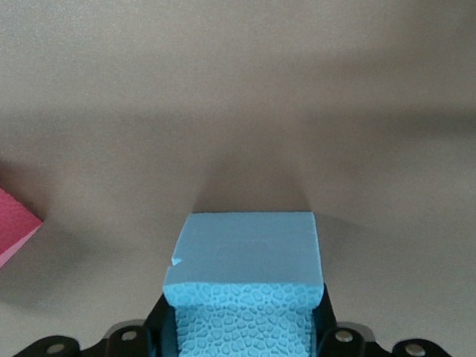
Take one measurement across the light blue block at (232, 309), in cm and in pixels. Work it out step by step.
Physical span: about 4.5 cm
Edge pixels: (176, 309), (312, 309)
Span in pixels = 312 - 176 = 136 px
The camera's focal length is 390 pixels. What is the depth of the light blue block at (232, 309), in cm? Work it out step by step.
Depth = focal length * physical span / span in pixels = 390 * 4.5 / 136 = 12.9 cm
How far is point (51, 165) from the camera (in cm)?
17.8
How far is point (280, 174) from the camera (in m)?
0.178
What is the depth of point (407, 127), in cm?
17.2
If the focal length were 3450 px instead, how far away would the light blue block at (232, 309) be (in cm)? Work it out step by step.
Depth = focal length * physical span / span in pixels = 3450 * 4.5 / 136 = 114.2 cm
